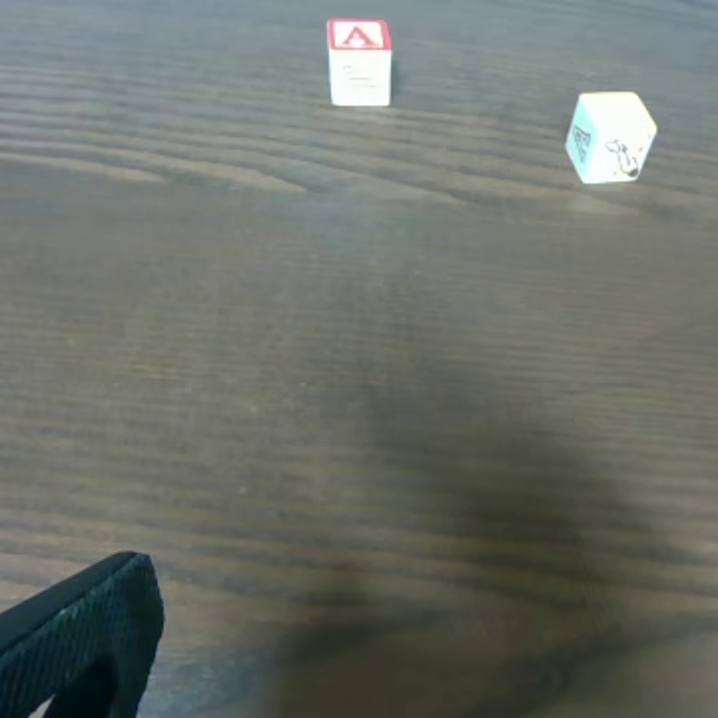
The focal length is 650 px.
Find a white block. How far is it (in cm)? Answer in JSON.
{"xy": [359, 40], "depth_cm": 31.1}
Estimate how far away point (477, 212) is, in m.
0.295
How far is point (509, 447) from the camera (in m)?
0.228
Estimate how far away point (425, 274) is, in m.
0.271
